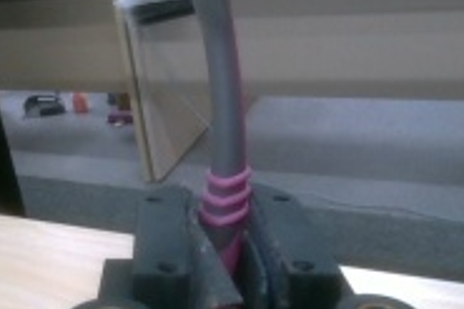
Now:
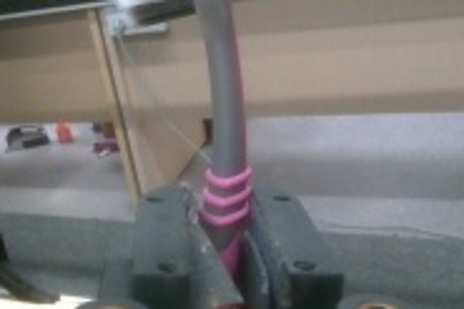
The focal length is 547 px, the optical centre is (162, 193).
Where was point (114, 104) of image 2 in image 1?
[130, 75]
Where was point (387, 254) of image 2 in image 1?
[379, 232]
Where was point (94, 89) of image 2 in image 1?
[112, 60]
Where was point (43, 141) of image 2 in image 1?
[60, 111]
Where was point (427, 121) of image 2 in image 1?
[430, 111]
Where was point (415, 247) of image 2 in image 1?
[405, 226]
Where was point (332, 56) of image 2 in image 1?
[339, 41]
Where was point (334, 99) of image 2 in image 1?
[339, 82]
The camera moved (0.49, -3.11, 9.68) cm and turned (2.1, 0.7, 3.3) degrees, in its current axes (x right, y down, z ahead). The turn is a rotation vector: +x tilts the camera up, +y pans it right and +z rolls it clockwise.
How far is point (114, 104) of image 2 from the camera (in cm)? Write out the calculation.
Same point in image 1: (130, 75)
Lens distortion: small
Corrected for the turn = (130, 75) rotated by (-2.1, -0.7, -3.3) degrees = (117, 98)
Disparity in y = 98 − 104 = -6 px, too small to triangulate
Depth ≈ 157.5 cm
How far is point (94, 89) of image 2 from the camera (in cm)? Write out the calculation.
Same point in image 1: (112, 60)
Lens distortion: small
Corrected for the turn = (112, 60) rotated by (-2.1, -0.7, -3.3) degrees = (99, 84)
Disparity in x = 99 − 94 = 5 px, too small to triangulate
Depth ≈ 158.3 cm
